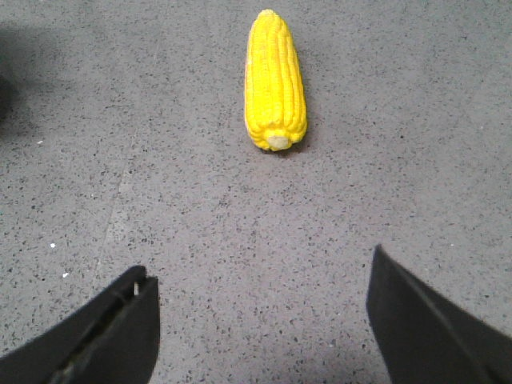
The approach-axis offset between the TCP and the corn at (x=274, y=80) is 23.9 centimetres.
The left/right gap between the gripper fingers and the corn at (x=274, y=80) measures 1.2 centimetres to the right.
